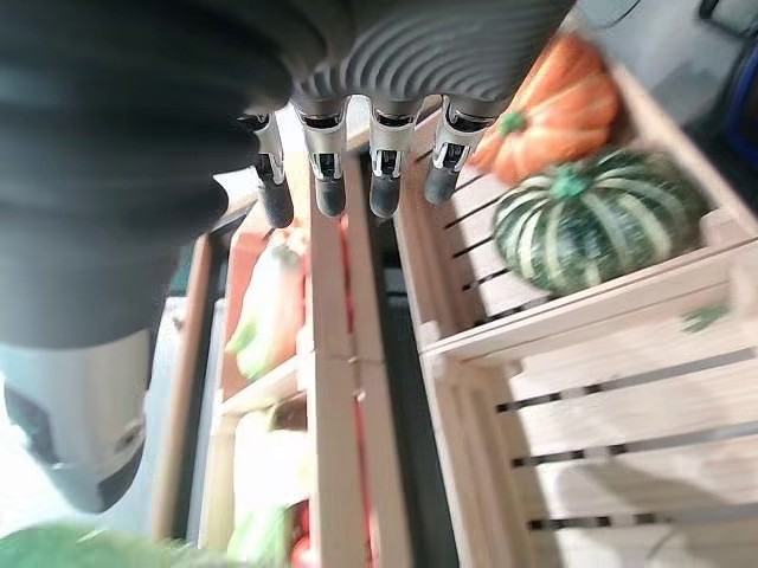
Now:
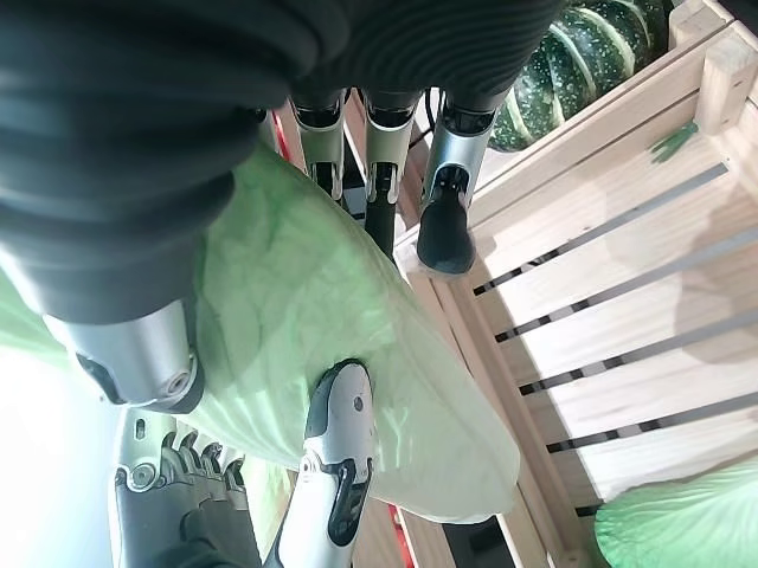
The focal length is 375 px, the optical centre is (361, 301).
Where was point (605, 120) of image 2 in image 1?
[635, 291]
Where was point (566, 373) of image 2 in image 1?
[577, 518]
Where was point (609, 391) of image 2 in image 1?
[617, 548]
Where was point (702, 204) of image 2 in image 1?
[729, 382]
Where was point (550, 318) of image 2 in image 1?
[567, 457]
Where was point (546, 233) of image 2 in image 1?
[574, 371]
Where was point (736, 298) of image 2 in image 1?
[752, 484]
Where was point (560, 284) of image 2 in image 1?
[582, 425]
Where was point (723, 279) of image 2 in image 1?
[742, 461]
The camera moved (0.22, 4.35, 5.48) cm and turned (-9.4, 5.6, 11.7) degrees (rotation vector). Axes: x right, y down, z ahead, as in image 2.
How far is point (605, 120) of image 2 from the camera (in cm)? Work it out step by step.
In image 1: (635, 291)
Lens distortion: small
With the camera's turn undone = (635, 291) rotated by (9.4, -5.6, -11.7) degrees = (576, 181)
Disparity in y = 181 - 120 = 61 px
Pixels from centre = 181 - 301 = -120 px
Depth = (focal length * move down - pixels from centre * move ahead) / disparity = (375 * 4.35 - (-120) * 5.48) / 61 = (1631.25 - (-657.6)) / 61 = 2288.85 / 61 = 37.5 cm
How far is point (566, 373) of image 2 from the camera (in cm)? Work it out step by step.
In image 1: (577, 518)
Lens distortion: small
With the camera's turn undone = (577, 518) rotated by (9.4, -5.6, -11.7) degrees = (547, 396)
Disparity in y = 396 - 373 = 23 px
Pixels from centre = 396 - 301 = 95 px
Depth = (focal length * move down - pixels from centre * move ahead) / disparity = (375 * 4.35 - 95 * 5.48) / 23 = (1631.25 - 520.6) / 23 = 1110.65 / 23 = 48.3 cm
